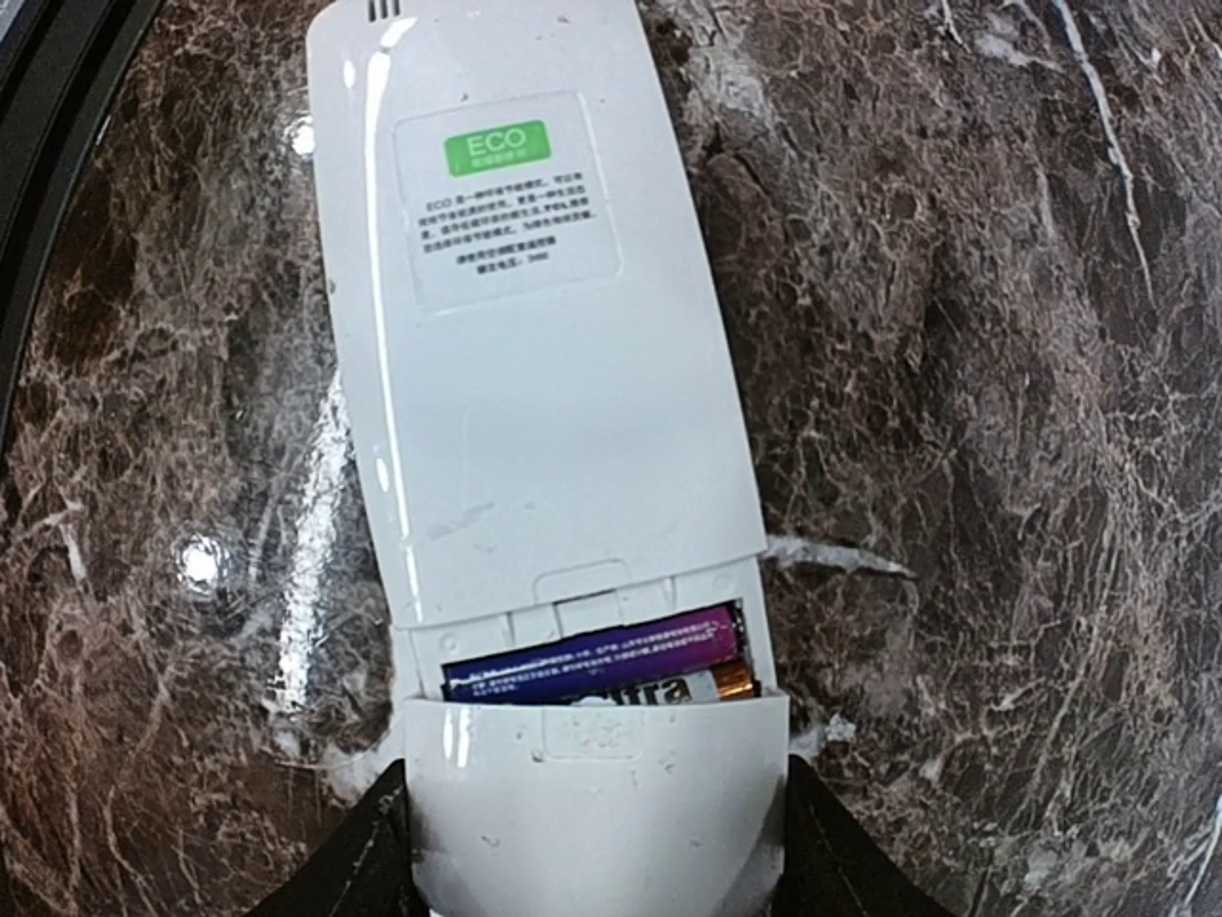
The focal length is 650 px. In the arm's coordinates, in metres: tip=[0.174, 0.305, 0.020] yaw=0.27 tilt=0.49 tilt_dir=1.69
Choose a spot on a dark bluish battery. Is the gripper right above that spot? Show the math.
Dark bluish battery: pixel (604, 660)
Spot straight below the gripper: (595, 792)
Offset right in the picture ≈ 0.000 m
Offset up in the picture ≈ 0.024 m
Picture right, in the arm's axes = (cos(yaw), sin(yaw)) = (cos(0.27), sin(0.27)) = (0.964, 0.267)
Picture up, in the arm's axes = (-sin(yaw), cos(yaw)) = (-0.267, 0.964)
Move = offset right * picture right + offset up * picture up = 0.000 * (0.964, 0.267) + 0.024 * (-0.267, 0.964) = (-0.006, 0.023) m
Target = tip + move = (0.174, 0.305) + (-0.006, 0.023) = (0.168, 0.328) m
Distance to move = sqrt((-0.006)^2 + 0.023^2) = 0.024 m
Lined up (within 0.02 m)? 0.024 >= 0.02, so no
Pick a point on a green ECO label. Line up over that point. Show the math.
Green ECO label: pixel (516, 144)
Spot straight below the gripper: (595, 792)
Offset right in the picture ≈ -0.012 m
Offset up in the picture ≈ 0.098 m
Picture right, in the arm's axes = (cos(yaw), sin(yaw)) = (cos(0.27), sin(0.27)) = (0.964, 0.267)
Picture up, in the arm's axes = (-sin(yaw), cos(yaw)) = (-0.267, 0.964)
Move = offset right * picture right + offset up * picture up = -0.012 * (0.964, 0.267) + 0.098 * (-0.267, 0.964) = (-0.038, 0.091) m
Target = tip + move = (0.174, 0.305) + (-0.038, 0.091) = (0.136, 0.396) m
Distance to move = sqrt((-0.038)^2 + 0.091^2) = 0.099 m
Lined up already (within 0.02 m)? 0.099 >= 0.02, so no
